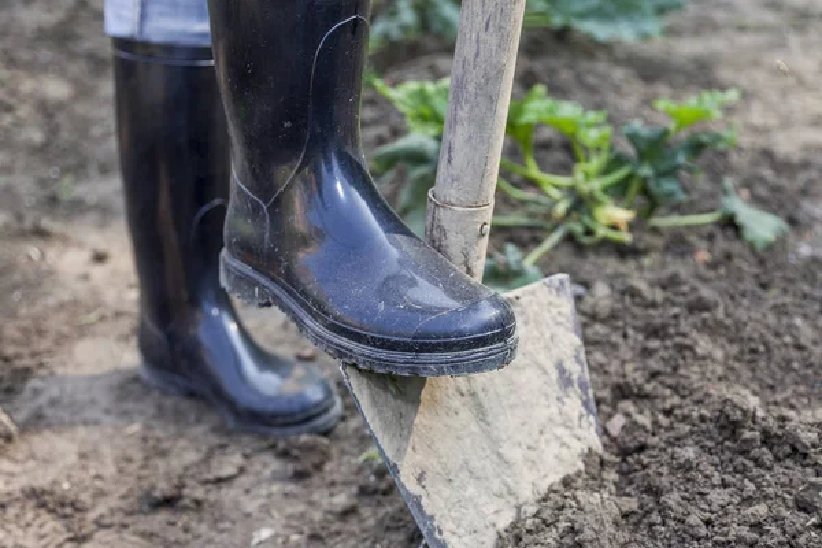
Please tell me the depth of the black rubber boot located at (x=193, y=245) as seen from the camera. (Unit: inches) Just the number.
50.2
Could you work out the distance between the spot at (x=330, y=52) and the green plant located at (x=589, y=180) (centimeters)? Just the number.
54.7
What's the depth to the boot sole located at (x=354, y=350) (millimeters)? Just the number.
1034
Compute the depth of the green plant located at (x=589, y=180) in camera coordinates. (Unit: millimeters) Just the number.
1504
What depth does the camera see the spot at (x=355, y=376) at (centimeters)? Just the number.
106.7
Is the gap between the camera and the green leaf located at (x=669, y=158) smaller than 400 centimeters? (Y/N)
Y
